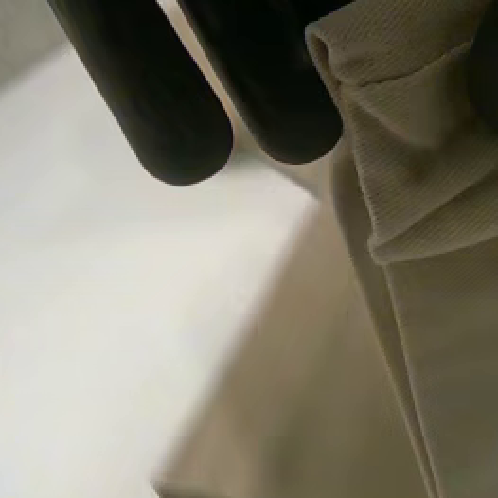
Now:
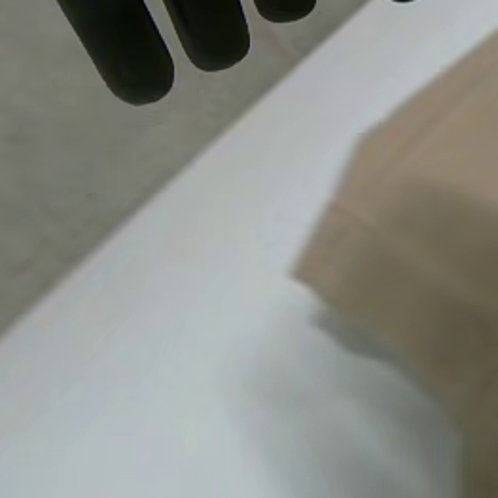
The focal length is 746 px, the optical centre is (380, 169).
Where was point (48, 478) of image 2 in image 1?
out of view
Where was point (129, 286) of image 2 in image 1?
[28, 118]
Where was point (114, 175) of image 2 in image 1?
[28, 27]
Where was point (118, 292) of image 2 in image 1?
[18, 121]
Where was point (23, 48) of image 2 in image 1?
out of view
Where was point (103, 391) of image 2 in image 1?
out of view
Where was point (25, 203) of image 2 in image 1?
out of view
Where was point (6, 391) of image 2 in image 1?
out of view
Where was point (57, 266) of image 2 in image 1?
out of view
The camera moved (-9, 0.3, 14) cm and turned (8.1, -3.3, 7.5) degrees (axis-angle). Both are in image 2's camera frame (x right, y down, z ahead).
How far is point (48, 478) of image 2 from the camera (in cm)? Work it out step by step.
Match in image 1: out of view, so can't triangulate
Depth by eye: about 38.2 cm
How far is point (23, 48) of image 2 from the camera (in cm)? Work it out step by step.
Match in image 1: out of view, so can't triangulate
Depth by eye: about 53.6 cm
